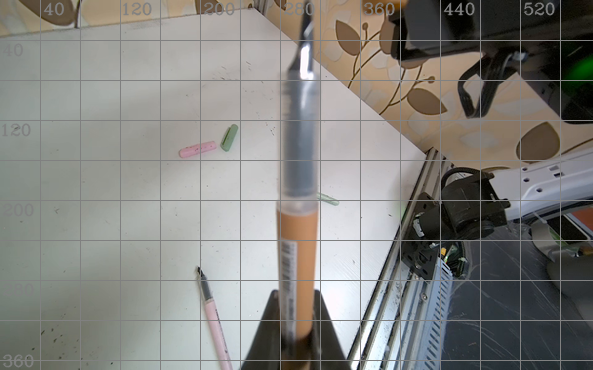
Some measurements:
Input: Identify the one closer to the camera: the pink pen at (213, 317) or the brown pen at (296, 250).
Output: the brown pen
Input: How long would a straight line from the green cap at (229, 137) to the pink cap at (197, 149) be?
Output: 61 mm
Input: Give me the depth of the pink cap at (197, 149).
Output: 345 mm
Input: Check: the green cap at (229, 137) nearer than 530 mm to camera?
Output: yes
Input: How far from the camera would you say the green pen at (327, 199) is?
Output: 392 mm
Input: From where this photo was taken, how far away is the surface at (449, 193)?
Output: 358 mm
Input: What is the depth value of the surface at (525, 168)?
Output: 308 mm
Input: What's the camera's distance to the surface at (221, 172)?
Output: 350 mm
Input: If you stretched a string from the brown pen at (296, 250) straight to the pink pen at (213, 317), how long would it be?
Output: 253 mm
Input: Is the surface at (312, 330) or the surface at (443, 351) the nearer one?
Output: the surface at (312, 330)
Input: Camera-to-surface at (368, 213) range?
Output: 417 mm
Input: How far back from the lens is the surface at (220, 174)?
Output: 347 mm
